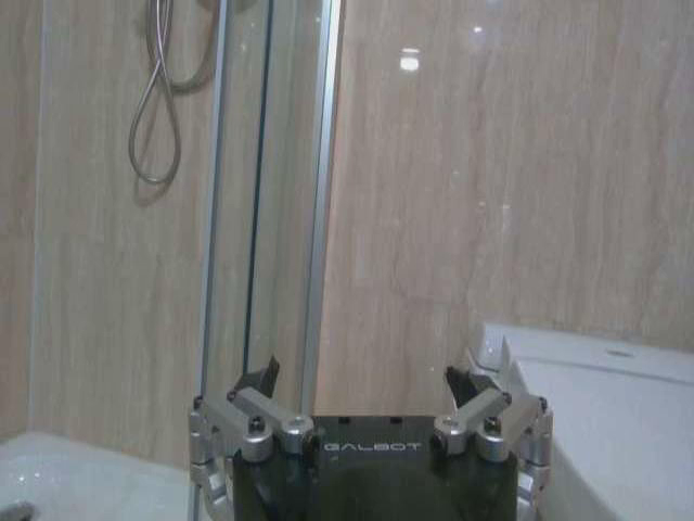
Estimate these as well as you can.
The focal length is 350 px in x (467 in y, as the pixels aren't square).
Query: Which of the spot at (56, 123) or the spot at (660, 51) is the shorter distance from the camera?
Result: the spot at (660, 51)
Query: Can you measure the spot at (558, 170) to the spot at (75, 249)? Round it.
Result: about 128 cm
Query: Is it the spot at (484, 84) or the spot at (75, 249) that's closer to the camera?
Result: the spot at (484, 84)
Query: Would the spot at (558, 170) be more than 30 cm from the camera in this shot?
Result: yes
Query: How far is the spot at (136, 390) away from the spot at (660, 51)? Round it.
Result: about 145 cm
